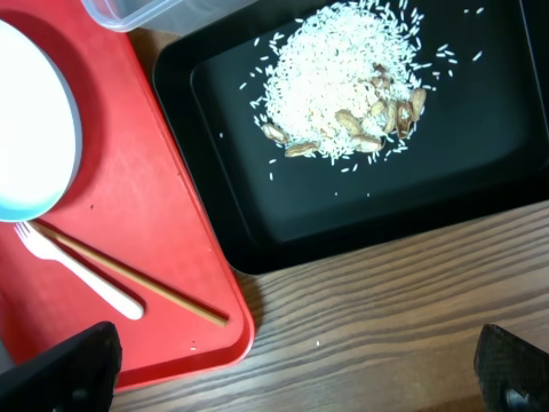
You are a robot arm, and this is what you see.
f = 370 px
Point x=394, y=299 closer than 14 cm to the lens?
No.
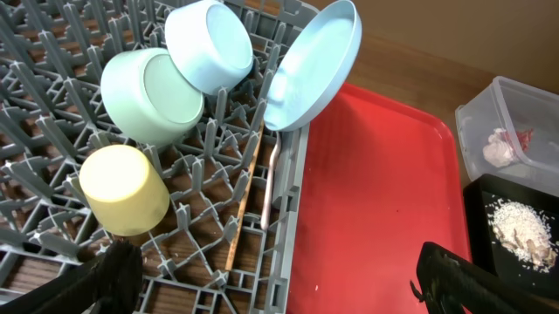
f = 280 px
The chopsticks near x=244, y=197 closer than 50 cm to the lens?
Yes.
